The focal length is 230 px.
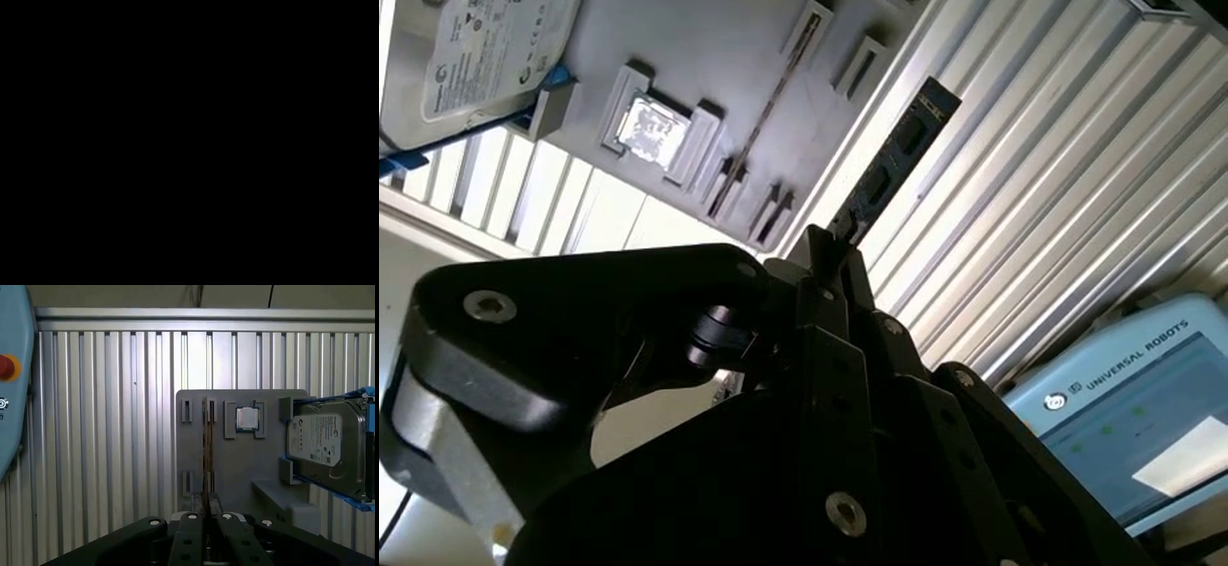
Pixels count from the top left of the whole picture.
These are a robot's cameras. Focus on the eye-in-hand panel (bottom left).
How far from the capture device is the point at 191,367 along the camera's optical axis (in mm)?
359

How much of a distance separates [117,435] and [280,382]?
0.267 m

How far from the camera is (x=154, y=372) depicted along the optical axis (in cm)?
35.8

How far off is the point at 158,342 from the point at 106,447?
0.182 meters

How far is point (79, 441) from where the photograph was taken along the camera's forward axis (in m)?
0.358

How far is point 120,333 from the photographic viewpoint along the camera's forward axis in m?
0.358

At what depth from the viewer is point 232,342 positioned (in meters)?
0.362

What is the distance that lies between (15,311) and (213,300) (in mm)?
287

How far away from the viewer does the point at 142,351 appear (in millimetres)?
357

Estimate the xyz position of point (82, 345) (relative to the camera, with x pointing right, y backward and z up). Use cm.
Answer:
(-16.3, -35.7, 12.8)

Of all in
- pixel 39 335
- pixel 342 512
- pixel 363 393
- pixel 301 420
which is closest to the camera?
pixel 363 393

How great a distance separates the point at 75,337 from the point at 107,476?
0.221 meters

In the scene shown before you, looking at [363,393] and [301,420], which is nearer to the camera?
[363,393]

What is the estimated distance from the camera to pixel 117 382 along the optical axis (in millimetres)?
357

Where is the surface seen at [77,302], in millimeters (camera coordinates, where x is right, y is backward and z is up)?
(-174, -362, 199)

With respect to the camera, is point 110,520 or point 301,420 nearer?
point 301,420

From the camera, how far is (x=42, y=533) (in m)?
0.361
